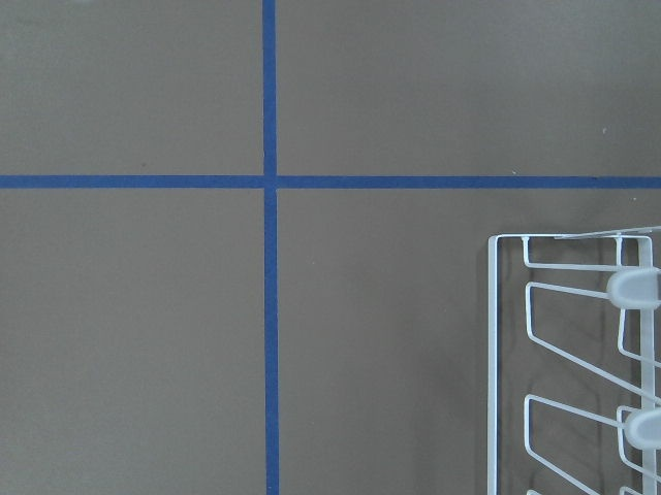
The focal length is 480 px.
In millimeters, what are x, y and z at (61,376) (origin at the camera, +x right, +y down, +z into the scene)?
(-206, 98, 367)

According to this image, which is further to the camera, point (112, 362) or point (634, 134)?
point (634, 134)

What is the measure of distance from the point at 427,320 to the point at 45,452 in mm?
312

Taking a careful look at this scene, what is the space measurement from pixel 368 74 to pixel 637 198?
0.815 ft

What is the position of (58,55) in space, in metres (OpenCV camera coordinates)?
(-0.212, -0.152, 0.372)

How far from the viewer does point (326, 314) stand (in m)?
0.381

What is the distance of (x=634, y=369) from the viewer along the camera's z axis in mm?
393

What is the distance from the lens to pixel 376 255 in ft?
1.263

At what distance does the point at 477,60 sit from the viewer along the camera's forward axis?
39.5cm

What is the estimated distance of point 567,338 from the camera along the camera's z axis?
39.2 centimetres

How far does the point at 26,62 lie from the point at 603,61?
0.467 m

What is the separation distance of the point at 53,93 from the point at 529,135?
0.381 metres

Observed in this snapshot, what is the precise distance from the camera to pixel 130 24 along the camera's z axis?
1.233 ft

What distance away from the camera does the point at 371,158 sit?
0.387 m

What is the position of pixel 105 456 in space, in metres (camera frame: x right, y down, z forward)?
(-0.173, 0.159, 0.368)

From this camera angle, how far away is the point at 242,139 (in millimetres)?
380

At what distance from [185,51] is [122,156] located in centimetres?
9.7

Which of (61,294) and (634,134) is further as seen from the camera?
(634,134)

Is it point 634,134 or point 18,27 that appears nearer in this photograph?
point 18,27

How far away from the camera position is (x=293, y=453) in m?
0.377

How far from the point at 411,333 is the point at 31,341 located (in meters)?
0.295
